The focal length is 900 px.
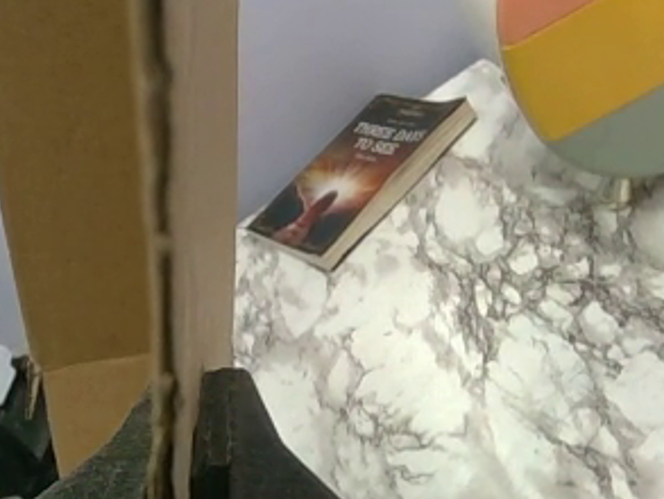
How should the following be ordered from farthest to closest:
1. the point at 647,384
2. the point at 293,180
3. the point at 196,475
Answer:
the point at 293,180
the point at 647,384
the point at 196,475

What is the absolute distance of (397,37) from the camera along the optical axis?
3.096 ft

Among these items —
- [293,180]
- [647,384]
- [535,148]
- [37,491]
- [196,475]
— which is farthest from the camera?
[293,180]

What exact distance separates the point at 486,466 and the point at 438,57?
1.690 feet

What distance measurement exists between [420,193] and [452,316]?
164mm

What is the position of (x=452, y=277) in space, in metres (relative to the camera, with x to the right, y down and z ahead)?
(0.094, 0.023, 0.726)

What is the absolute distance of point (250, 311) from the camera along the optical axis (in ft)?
2.700

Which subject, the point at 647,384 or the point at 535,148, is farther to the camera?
the point at 535,148

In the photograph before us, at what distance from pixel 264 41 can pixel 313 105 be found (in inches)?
3.54

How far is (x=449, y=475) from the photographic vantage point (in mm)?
593

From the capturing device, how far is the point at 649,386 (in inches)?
22.42

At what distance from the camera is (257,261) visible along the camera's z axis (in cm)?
87.7

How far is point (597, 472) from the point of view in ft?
1.784

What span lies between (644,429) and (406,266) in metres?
0.262

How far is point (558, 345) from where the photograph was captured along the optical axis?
0.626 metres

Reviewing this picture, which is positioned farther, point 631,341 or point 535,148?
point 535,148

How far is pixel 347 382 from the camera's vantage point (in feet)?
2.292

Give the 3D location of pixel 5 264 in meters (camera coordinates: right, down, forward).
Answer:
(-0.354, 0.016, 0.938)

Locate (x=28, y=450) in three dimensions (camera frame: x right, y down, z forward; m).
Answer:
(-0.230, 0.152, 0.653)

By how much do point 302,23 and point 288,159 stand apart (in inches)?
5.84

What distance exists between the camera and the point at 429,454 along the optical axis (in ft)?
2.003

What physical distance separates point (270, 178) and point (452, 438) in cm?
44.6

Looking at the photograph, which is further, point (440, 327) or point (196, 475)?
point (440, 327)
